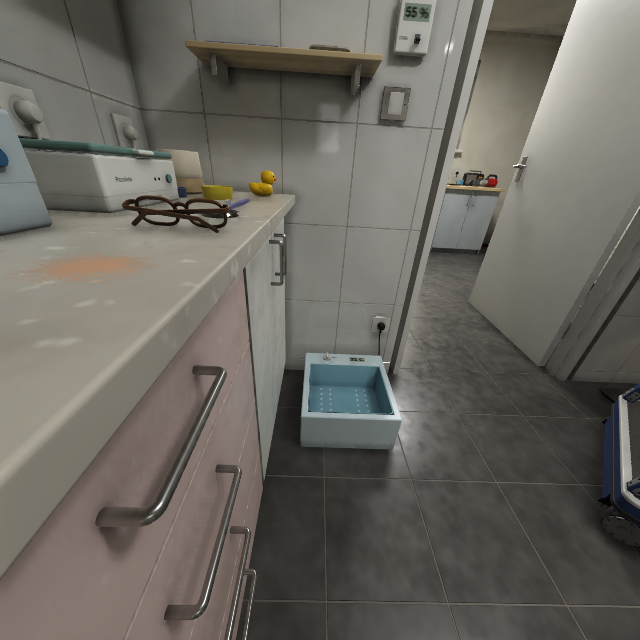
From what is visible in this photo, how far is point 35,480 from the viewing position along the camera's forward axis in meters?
0.08

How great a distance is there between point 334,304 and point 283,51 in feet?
2.74

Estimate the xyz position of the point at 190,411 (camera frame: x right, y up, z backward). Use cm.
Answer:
(-13.8, -9.8, -28.3)

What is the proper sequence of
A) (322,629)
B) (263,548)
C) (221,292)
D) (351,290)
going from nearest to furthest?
(221,292), (322,629), (263,548), (351,290)

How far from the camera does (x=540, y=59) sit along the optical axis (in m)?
3.18

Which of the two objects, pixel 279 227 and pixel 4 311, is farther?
pixel 279 227

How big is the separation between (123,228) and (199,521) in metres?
0.38

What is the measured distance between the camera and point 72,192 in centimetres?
42.4

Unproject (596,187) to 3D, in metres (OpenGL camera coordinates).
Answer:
(1.315, 0.630, -1.261)

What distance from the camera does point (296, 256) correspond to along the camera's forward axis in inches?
43.54

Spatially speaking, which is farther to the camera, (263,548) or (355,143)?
(355,143)

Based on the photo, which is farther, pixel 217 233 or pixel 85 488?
pixel 217 233

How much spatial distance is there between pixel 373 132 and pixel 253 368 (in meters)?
0.87

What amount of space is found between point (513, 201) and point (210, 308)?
2.28 meters

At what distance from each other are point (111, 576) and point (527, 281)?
2094 mm

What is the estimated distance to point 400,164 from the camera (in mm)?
945

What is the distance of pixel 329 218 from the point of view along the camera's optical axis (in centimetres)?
103.3

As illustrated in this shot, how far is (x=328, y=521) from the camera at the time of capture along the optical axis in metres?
0.80

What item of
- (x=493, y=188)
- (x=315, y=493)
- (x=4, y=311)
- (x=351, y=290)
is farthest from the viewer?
(x=493, y=188)

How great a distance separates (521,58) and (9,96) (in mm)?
4849

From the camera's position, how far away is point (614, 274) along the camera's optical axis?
1191 millimetres

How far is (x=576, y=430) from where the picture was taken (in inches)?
45.26

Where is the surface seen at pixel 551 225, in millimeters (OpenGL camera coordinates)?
(1310, 535, -1499)
